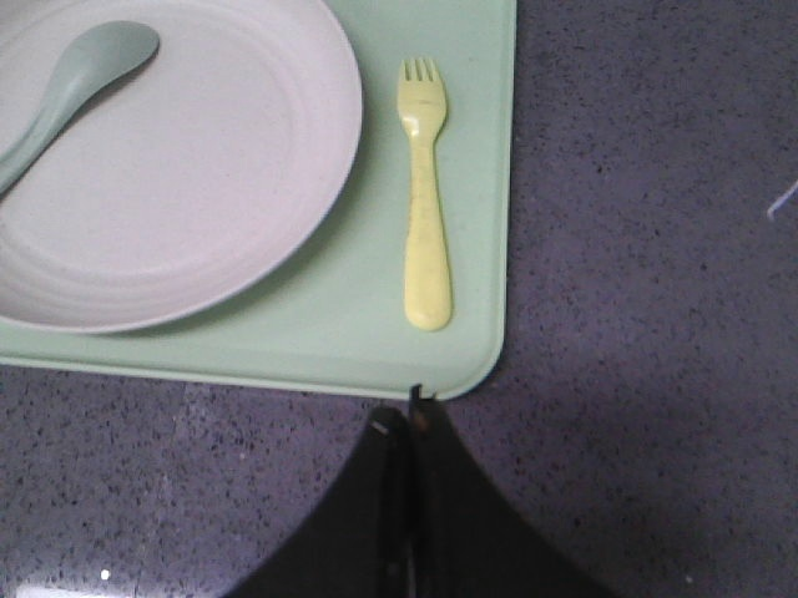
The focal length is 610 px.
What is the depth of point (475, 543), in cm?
7.0
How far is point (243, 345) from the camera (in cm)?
28.3
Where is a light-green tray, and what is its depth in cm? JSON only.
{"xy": [322, 327], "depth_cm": 28.7}
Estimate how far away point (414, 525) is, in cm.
9.9
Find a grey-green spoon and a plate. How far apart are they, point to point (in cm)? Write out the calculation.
Grey-green spoon: at (117, 46), depth ~ 32.9 cm
Plate: at (197, 173), depth ~ 31.8 cm
Difference across the image ~ 8.3 cm
Depth difference = 32.9 - 31.8 = 1.1 cm
Total distance = sqrt(difference across the image**2 + depth difference**2) = sqrt(8.3**2 + 1.1**2) = 8.4 cm
